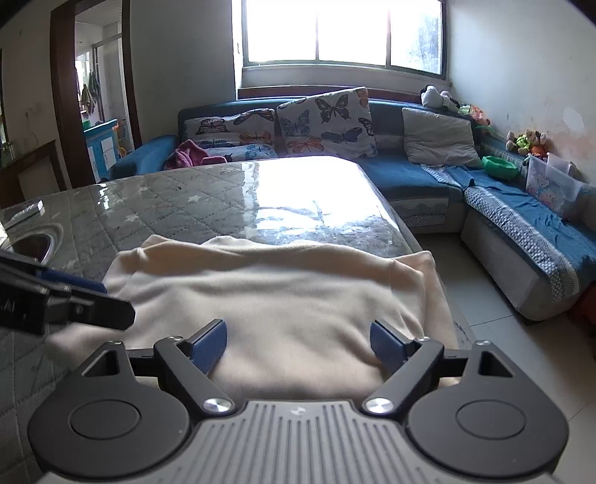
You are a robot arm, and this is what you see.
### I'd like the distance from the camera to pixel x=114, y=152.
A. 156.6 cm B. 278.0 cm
B

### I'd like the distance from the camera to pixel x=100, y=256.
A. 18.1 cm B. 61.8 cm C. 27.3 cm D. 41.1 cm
C

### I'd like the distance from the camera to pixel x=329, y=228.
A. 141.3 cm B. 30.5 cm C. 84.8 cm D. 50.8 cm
B

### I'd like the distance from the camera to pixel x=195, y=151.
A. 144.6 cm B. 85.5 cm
A

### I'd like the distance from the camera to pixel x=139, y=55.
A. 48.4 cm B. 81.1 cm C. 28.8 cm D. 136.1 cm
D

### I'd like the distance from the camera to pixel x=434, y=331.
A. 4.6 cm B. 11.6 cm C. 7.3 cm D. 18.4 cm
D

